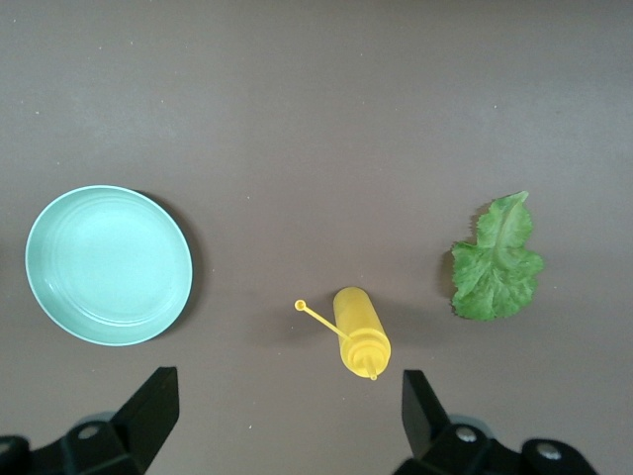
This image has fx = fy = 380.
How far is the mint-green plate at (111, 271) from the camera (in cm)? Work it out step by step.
True span ≈ 19.9 cm
Opposite edges: (26, 265), (191, 265)
Span in pixels = 191 − 26 = 165 px
Distance = focal length × true span / span in pixels = 380 × 19.9 / 165 = 45.8 cm
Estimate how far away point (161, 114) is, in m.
0.451
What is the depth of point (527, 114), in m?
0.456
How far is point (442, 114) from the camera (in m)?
0.455
